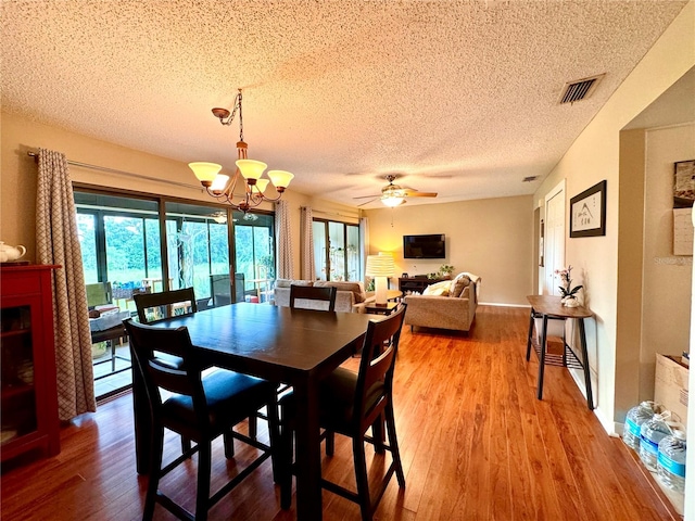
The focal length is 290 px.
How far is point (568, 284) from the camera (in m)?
2.963
